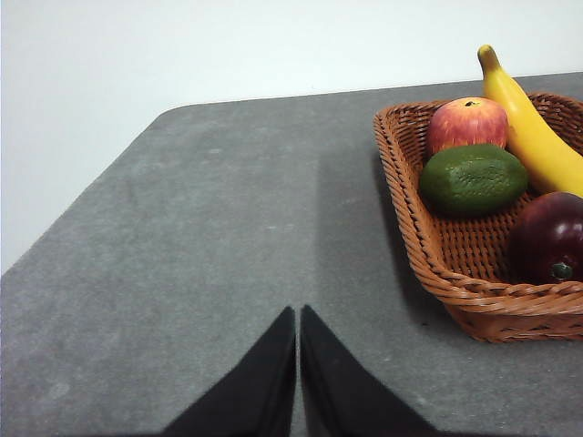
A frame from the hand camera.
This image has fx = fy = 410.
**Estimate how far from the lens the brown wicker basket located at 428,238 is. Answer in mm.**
Looks like 239 mm.

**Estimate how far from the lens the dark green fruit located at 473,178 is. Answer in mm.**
Looks like 310 mm.

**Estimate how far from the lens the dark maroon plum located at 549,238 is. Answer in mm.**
Looks like 235 mm.

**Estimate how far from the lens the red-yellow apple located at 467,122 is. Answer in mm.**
Looks like 353 mm.

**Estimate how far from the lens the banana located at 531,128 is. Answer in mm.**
Looks like 359 mm.

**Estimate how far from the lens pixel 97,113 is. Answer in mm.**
Looks like 732 mm.

